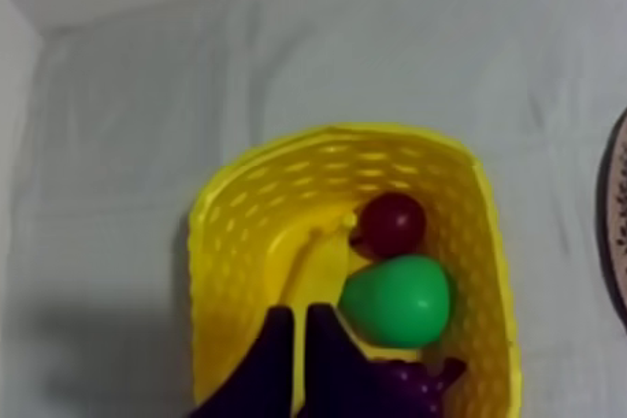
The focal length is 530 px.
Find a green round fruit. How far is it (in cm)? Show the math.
Pixel: (396, 299)
Opposite edges: (394, 259), (394, 347)
Size in the image = 347 - 259 = 88 px
True size ≈ 6.2 cm
Distance = focal length × true size / size in the image = 530 × 6.2 / 88 = 37.3 cm
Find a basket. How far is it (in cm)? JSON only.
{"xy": [303, 178], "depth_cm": 36.9}
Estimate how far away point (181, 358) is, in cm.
40.3
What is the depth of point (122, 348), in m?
0.413
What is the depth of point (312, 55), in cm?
49.1
